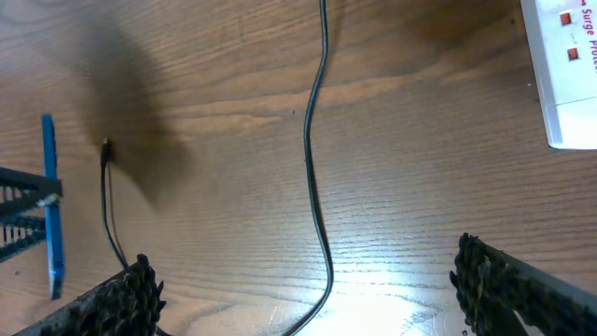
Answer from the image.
**Can you tell me the distance from the gripper's fingers to the socket at column 562, row 66?**
21.3 centimetres.

